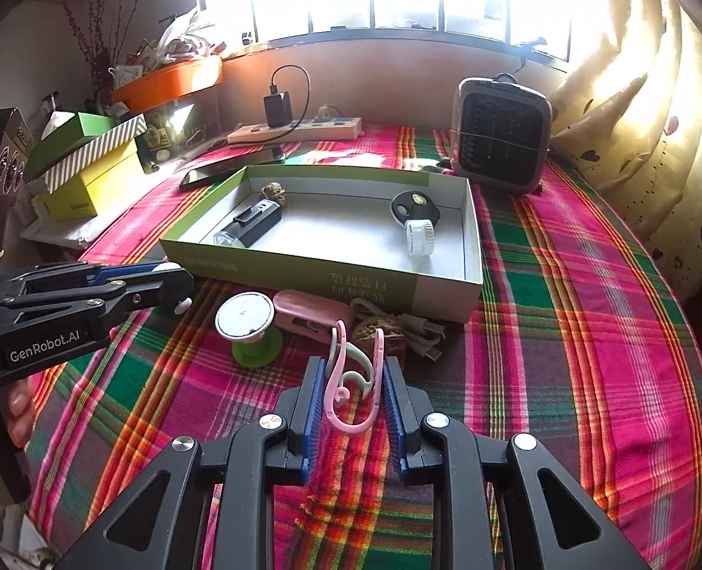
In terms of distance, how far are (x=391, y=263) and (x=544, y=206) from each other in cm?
22.9

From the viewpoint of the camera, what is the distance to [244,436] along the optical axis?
0.069 m

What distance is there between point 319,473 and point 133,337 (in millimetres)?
172

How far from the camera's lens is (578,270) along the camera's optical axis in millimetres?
206

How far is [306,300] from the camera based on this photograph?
166 millimetres

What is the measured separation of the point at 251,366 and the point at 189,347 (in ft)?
0.174

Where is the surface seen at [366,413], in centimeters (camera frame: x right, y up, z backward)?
(0.8, -6.5, -13.9)

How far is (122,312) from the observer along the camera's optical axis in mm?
101

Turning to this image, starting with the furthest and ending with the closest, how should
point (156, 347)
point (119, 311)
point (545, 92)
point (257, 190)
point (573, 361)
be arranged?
point (545, 92) > point (257, 190) > point (156, 347) > point (573, 361) > point (119, 311)

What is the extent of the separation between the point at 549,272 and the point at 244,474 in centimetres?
25.1

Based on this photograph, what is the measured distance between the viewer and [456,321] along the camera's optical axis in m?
0.173

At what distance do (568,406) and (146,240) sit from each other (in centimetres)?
41.2

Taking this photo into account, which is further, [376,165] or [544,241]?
[376,165]

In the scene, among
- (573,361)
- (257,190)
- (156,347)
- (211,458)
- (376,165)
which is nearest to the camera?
(211,458)

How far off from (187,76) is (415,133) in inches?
19.07

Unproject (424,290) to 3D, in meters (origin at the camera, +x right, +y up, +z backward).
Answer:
(0.042, -0.003, -0.162)

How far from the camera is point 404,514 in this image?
10.0 centimetres

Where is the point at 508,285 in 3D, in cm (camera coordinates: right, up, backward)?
(11.9, 0.0, -19.8)

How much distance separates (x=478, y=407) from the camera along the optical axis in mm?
136

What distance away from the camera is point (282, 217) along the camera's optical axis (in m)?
0.271

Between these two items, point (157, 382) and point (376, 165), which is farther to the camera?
point (376, 165)

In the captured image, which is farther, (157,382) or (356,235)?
(356,235)

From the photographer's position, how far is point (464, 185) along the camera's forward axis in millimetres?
250
